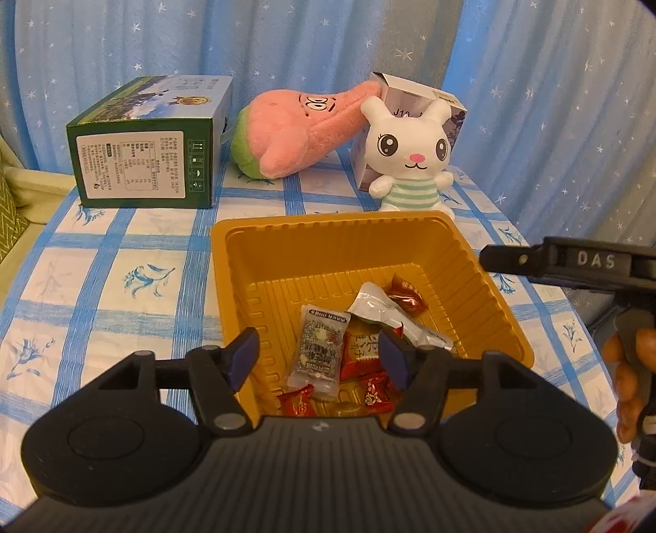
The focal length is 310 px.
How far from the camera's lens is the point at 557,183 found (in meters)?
0.609

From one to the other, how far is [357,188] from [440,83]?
330mm

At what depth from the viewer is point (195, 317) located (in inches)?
10.68

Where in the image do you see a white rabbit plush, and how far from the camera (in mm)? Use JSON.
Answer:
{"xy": [410, 156], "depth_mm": 365}

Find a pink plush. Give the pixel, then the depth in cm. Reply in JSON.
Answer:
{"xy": [295, 131], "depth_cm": 39.3}

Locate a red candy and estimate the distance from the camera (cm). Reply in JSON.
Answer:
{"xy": [405, 295], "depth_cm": 31.5}

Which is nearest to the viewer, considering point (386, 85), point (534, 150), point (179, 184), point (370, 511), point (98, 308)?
point (370, 511)

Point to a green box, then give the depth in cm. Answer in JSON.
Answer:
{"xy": [148, 143], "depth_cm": 30.1}

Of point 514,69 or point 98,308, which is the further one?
point 514,69

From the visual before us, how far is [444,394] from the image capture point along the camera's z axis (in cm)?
7.1

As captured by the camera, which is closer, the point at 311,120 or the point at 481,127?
the point at 311,120

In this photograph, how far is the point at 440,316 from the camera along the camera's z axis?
13.01 inches

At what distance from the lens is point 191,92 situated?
0.372m

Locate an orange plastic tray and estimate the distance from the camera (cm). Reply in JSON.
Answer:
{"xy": [311, 238], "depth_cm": 30.2}

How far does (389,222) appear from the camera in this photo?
32.4cm

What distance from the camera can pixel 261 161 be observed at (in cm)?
37.3

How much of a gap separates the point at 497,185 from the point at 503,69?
0.309m

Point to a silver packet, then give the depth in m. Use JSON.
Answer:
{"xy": [385, 311], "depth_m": 0.288}

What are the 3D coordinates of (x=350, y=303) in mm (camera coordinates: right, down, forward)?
(32, 46, 318)

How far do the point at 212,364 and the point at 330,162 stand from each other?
0.502 metres

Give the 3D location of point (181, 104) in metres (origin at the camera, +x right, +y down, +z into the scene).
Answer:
(-0.175, -0.196, 0.323)

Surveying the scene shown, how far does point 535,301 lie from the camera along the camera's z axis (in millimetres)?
383

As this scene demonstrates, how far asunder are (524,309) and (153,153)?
0.535 m
